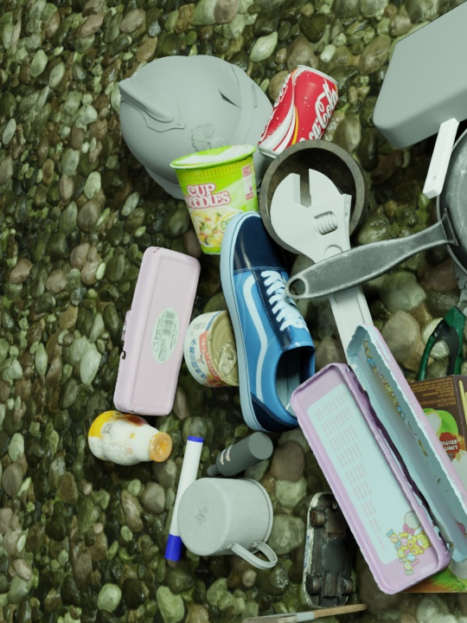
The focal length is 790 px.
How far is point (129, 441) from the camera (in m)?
0.94
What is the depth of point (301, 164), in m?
0.83
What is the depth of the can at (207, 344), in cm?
88.8
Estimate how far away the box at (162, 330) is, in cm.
98.1
